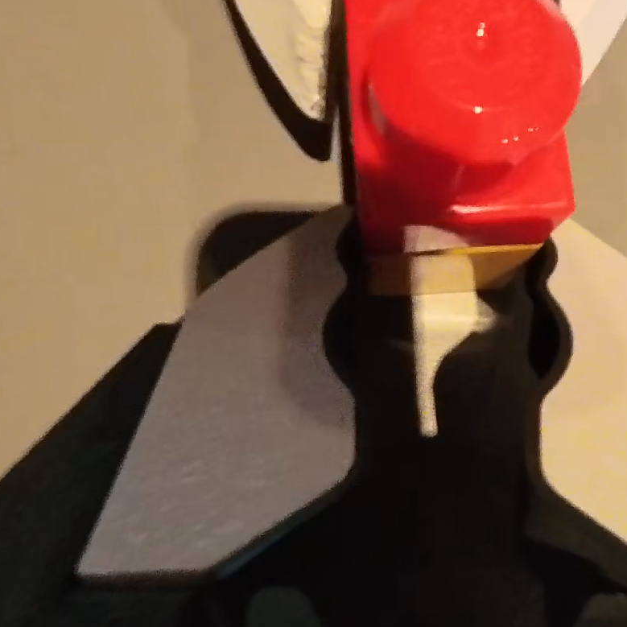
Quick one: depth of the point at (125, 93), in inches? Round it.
About 6 in.
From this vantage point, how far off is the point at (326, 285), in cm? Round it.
It's 10 cm away.
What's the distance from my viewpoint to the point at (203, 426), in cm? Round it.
The point at (203, 426) sits about 8 cm away.
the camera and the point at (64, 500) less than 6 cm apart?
No
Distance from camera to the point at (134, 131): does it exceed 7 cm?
Yes
